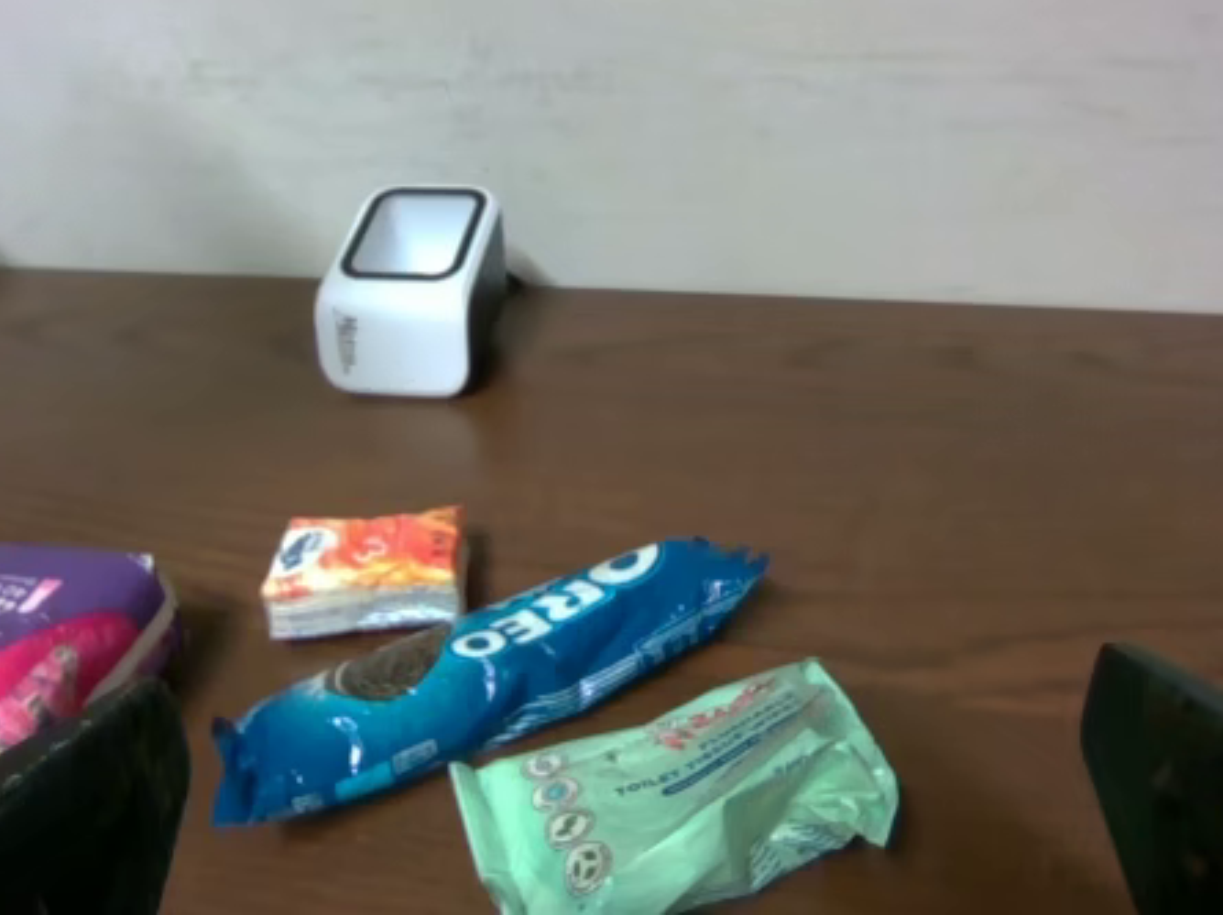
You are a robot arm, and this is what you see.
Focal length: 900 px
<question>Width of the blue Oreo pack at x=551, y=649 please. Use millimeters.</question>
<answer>About 41 millimeters.</answer>
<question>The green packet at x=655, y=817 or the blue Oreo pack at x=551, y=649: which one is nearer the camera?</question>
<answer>The green packet is nearer.</answer>
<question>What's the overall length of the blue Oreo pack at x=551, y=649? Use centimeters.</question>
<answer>It's about 19.1 centimeters long.</answer>
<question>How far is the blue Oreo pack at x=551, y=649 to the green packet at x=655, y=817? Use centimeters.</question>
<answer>About 7.4 centimeters.</answer>
